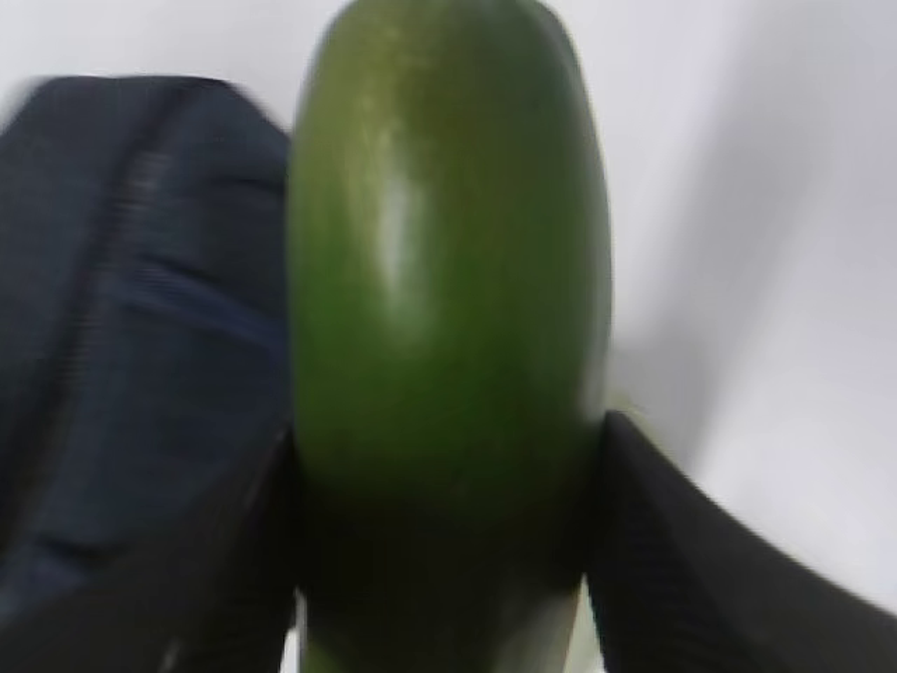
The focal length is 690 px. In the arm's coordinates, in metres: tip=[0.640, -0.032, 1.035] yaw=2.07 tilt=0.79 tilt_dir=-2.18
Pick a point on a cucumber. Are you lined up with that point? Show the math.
Cucumber: pixel (450, 241)
Going straight down, the gripper lands at: (445, 455)
Error right in the image ~ 0.020 m
Error up in the image ~ 0.022 m
Image right, in the arm's axes = (cos(yaw), sin(yaw)) = (cos(2.07), sin(2.07)) = (-0.479, 0.878)
Image up, in the arm's axes = (-sin(yaw), cos(yaw)) = (-0.878, -0.479)
Move = error right * image right + error up * image up = 0.020 * (-0.479, 0.878) + 0.022 * (-0.878, -0.479) = (-0.029, 0.007) m
New position = tip + move = (0.640, -0.032) + (-0.029, 0.007) = (0.611, -0.025) m
Length of the move = sqrt((-0.029)**2 + 0.007**2) = 0.030 m
Lined up (within 0.02 m)? 0.030 >= 0.02, so no
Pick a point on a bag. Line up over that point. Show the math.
Bag: pixel (145, 372)
Going straight down, the gripper lands at: (445, 455)
Error right in the image ~ -0.177 m
Error up in the image ~ 0.044 m
Image right, in the arm's axes = (cos(yaw), sin(yaw)) = (cos(2.07), sin(2.07)) = (-0.479, 0.878)
Image up, in the arm's axes = (-sin(yaw), cos(yaw)) = (-0.878, -0.479)
Move = error right * image right + error up * image up = -0.177 * (-0.479, 0.878) + 0.044 * (-0.878, -0.479) = (0.046, -0.176) m
New position = tip + move = (0.640, -0.032) + (0.046, -0.176) = (0.686, -0.208) m
Length of the move = sqrt(0.046**2 + (-0.176)**2) = 0.182 m
Already lined up (within 0.02 m)? 0.182 >= 0.02, so no
